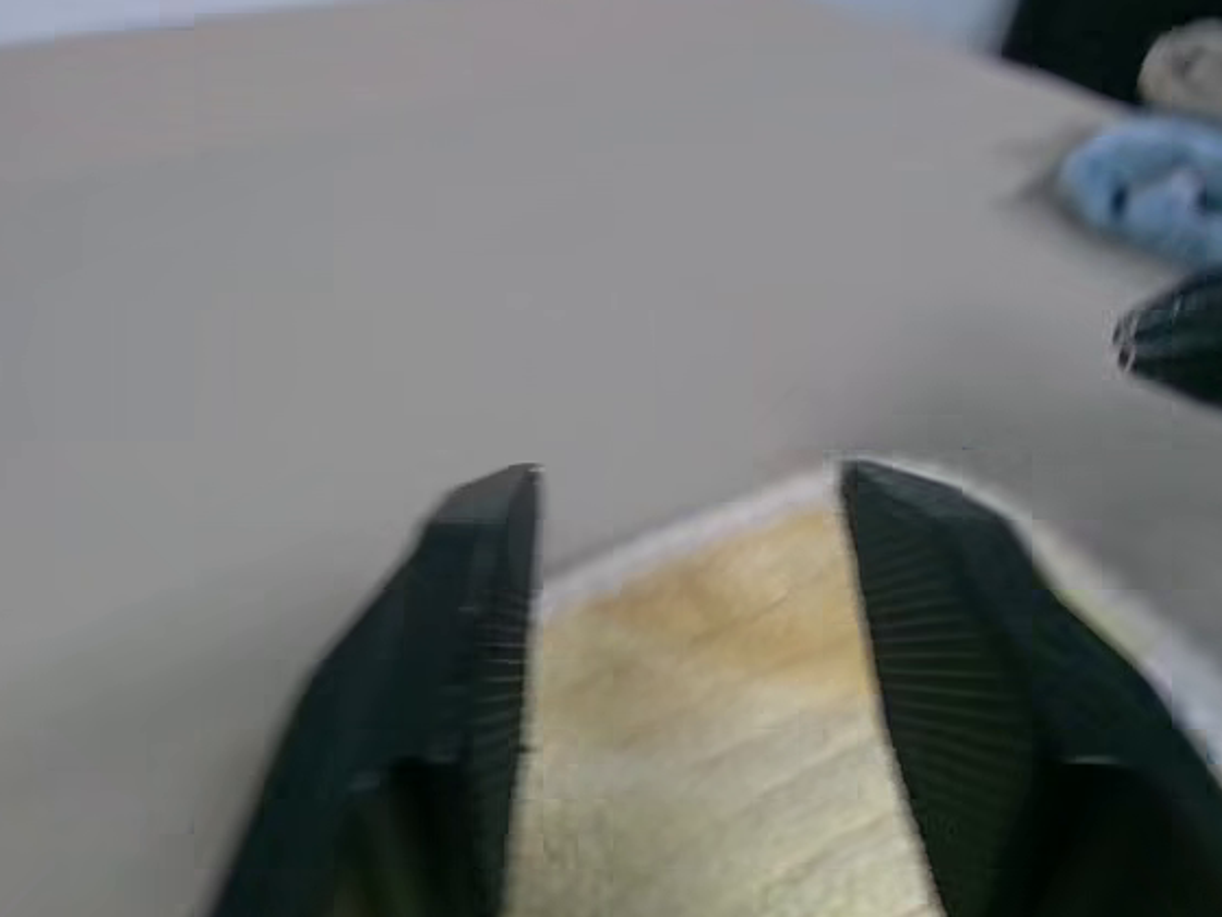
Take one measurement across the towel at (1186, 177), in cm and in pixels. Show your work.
Real size ≈ 6.5 cm
Endpoints: (1163, 254), (1202, 125)
Size in the image = √((1202 − 1163)² + (254 − 125)²) = 135 px
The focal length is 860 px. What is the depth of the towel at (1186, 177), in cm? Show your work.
Depth = focal length × real size ÷ size in the image = 860 × 6.5 ÷ 135 = 41.4 cm
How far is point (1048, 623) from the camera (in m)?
0.07
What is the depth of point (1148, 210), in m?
0.40
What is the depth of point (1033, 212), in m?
0.42
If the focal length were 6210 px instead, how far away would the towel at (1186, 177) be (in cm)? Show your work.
Depth = focal length × real size ÷ size in the image = 6210 × 6.5 ÷ 135 = 299.0 cm
